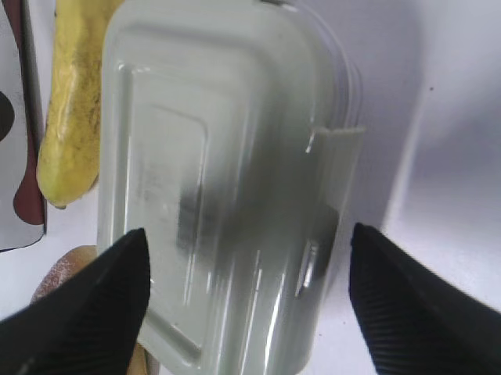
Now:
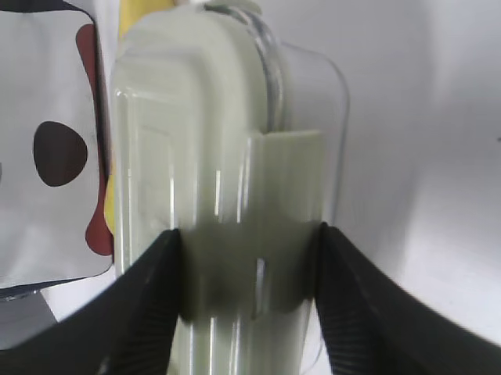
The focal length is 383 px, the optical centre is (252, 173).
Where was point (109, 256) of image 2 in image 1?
[41, 225]
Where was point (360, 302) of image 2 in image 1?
on the gripper
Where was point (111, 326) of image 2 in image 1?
on the gripper
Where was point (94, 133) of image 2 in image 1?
[21, 93]
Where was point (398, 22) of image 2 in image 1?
out of view
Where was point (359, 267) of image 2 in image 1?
on the gripper
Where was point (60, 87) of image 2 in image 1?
out of view
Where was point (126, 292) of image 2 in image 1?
on the gripper
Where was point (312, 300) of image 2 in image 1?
on the gripper
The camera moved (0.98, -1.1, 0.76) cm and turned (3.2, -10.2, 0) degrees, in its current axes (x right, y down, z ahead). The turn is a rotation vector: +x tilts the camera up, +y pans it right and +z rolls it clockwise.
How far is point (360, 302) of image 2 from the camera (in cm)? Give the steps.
Same point in image 1: it moves with the camera, so can't triangulate
Depth ≈ 7.8 cm
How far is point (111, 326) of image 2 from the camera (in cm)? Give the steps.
Same point in image 1: it moves with the camera, so can't triangulate
Depth ≈ 7.0 cm
